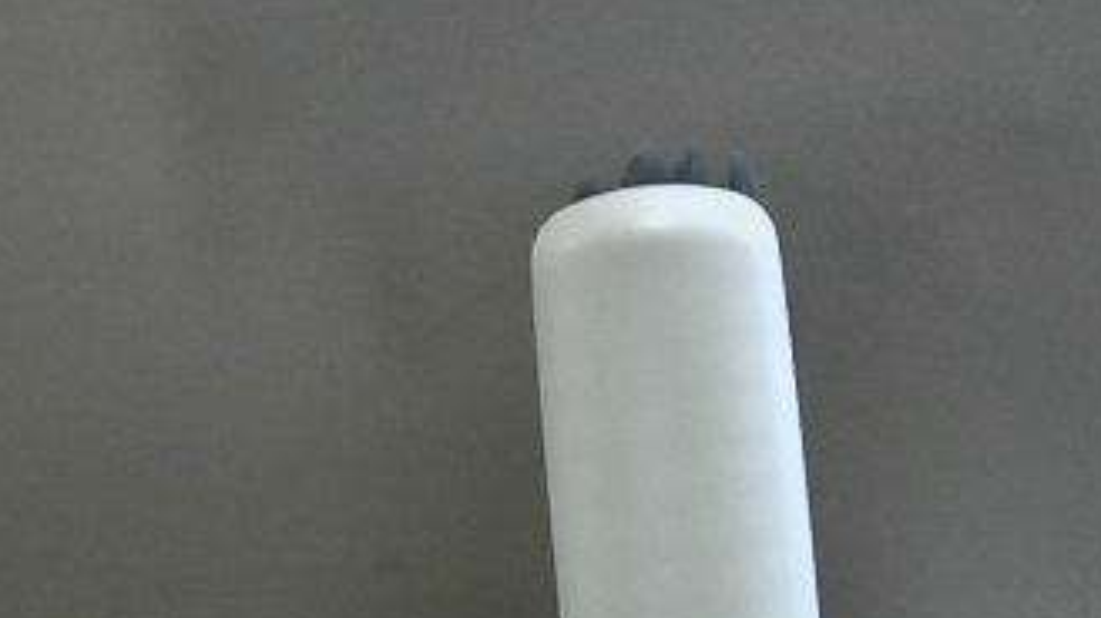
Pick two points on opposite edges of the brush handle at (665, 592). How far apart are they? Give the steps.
True size ≈ 3.9 cm
Opposite edges: (562, 602), (813, 578)
Size in pixels = √((813 - 562)² + (602 - 578)²) = 252 px
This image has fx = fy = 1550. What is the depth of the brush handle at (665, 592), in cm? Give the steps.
Depth = focal length · true size / size in pixels = 1550 · 3.9 / 252 = 24.0 cm
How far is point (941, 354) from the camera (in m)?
0.29
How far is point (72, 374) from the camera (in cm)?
30.2
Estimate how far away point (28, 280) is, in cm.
30.3
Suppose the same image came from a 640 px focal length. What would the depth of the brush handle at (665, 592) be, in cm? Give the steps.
Depth = focal length · true size / size in pixels = 640 · 3.9 / 252 = 9.9 cm
